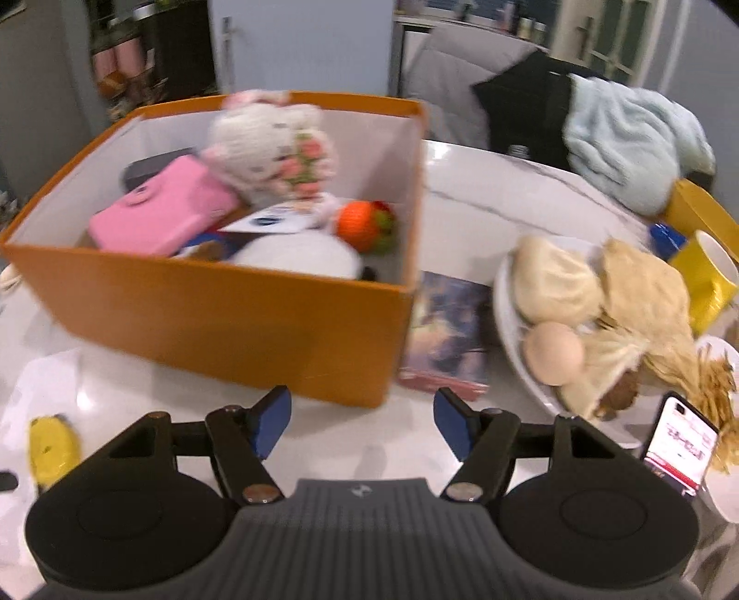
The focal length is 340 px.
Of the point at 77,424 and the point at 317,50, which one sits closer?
the point at 77,424

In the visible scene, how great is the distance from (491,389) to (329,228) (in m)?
0.172

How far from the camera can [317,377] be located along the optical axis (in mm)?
183

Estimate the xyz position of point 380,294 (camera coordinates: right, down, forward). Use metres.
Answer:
(0.005, -0.006, 0.121)

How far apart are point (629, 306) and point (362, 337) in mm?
236

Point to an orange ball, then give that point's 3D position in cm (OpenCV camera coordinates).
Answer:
(358,226), at (-0.5, -6.4, 25.8)

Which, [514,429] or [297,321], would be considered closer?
[514,429]

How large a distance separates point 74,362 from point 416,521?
301 mm

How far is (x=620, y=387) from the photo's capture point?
0.179m

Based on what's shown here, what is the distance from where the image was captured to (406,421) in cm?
20.8

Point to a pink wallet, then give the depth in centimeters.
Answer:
(162, 217), 20.6 centimeters

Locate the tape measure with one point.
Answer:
(51,443)

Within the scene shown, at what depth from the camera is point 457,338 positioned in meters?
0.218

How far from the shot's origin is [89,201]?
0.757 feet

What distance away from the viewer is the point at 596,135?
39.6cm

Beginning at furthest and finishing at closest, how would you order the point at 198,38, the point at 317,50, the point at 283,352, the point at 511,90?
the point at 198,38, the point at 317,50, the point at 511,90, the point at 283,352

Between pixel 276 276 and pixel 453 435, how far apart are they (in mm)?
81

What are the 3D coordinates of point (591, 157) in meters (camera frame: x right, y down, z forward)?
(0.340, -0.231, 0.399)

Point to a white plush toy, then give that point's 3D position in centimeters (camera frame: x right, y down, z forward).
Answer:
[268, 138], at (-6.0, -10.7, 19.1)

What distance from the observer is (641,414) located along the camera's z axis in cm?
17.6

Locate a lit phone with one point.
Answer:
[679, 443]

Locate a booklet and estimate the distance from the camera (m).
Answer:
(448, 332), 0.220 m

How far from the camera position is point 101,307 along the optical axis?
166 mm
